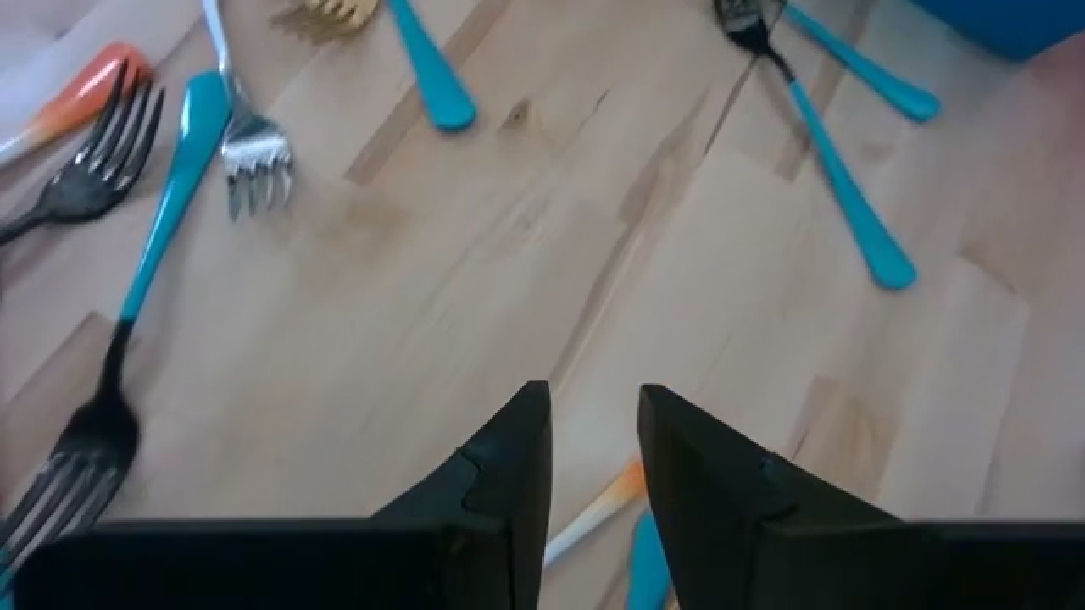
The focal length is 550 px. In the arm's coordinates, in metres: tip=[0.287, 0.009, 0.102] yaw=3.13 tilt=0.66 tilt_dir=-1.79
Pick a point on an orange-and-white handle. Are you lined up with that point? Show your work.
Orange-and-white handle: at (597, 507)
Where the gripper would land if lowered vertically: (529, 441)
Error right in the picture ≈ 0.026 m
Error up in the picture ≈ -0.025 m
Picture right, in the arm's axes = (cos(yaw), sin(yaw)) = (cos(3.13), sin(3.13)) = (-1.000, 0.012)
Picture up, in the arm's axes = (-sin(yaw), cos(yaw)) = (-0.012, -1.000)
Move = error right * picture right + error up * picture up = 0.026 * (-1.000, 0.012) + (-0.025) * (-0.012, -1.000) = (-0.026, 0.025) m
Target = tip + move = (0.287, 0.009) + (-0.026, 0.025) = (0.261, 0.034) m
Distance to move = sqrt((-0.026)^2 + 0.025^2) = 0.036 m
Lined up (within 0.02 m)? 0.036 >= 0.02, so no
